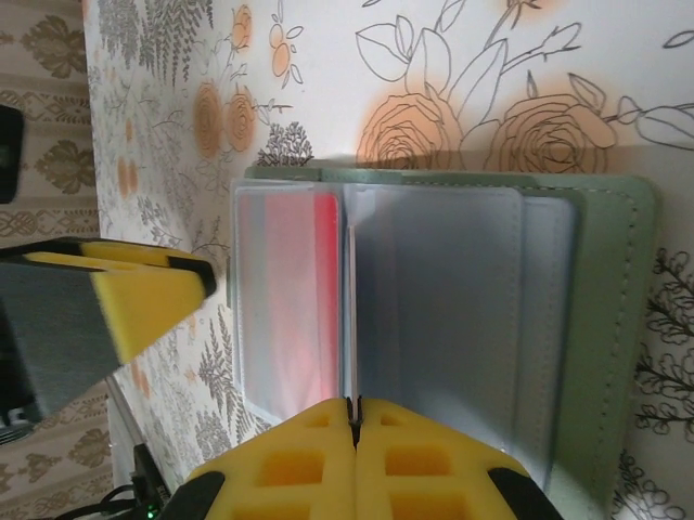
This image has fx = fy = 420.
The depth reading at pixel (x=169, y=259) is 20 centimeters.
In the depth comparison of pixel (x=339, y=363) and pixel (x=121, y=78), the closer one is pixel (x=339, y=363).
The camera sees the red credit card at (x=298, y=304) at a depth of 14 centimeters.
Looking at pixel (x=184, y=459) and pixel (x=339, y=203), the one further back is pixel (x=184, y=459).
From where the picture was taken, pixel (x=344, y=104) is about 14 centimeters away.
